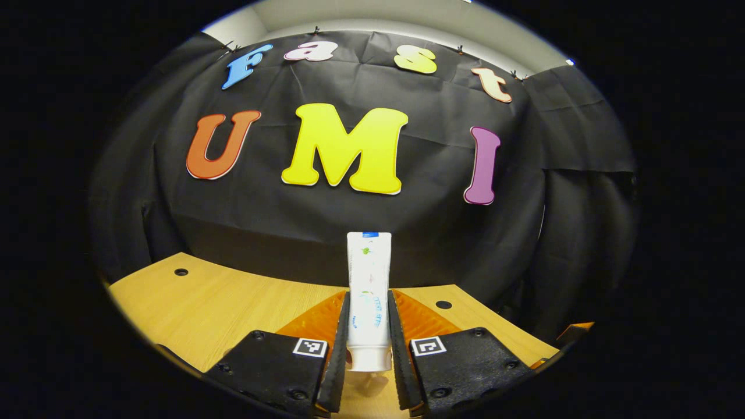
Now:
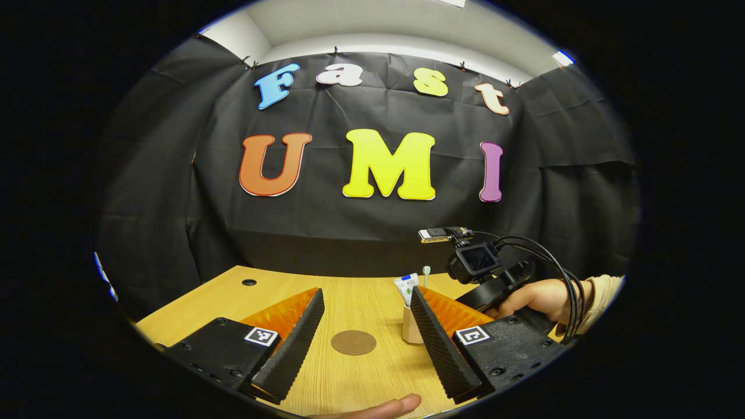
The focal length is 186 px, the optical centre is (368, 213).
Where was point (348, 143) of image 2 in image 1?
[297, 119]
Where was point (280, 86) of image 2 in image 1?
[248, 65]
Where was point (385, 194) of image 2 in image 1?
[332, 183]
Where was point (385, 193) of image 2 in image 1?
[333, 181]
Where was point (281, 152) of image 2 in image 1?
[227, 131]
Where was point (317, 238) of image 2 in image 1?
[249, 231]
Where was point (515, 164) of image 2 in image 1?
[515, 161]
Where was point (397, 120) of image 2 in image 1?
[363, 95]
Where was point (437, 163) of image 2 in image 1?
[410, 148]
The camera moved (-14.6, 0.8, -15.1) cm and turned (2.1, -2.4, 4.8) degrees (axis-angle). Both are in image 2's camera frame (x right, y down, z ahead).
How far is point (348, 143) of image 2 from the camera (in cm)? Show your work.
In image 1: (297, 119)
Lens distortion: too large to triangulate
Depth by eye ≈ 63.7 cm
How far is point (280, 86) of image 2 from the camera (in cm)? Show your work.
In image 1: (248, 65)
Lens distortion: too large to triangulate
Depth by eye ≈ 59.9 cm
